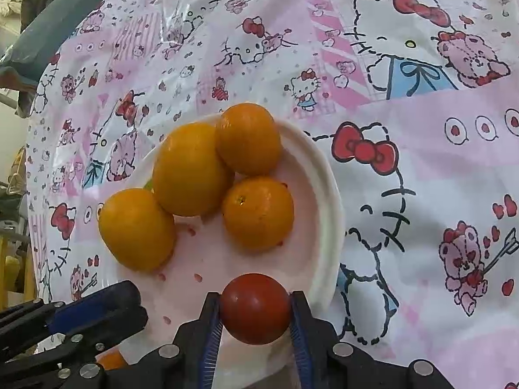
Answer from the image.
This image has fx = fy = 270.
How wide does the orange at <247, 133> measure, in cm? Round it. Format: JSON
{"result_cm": 4}
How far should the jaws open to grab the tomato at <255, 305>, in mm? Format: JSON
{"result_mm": 29}
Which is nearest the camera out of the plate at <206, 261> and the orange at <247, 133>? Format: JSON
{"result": "orange"}
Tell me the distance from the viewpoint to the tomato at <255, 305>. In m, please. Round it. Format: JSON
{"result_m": 0.10}
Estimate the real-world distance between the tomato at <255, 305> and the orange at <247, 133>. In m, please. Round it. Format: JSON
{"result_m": 0.09}
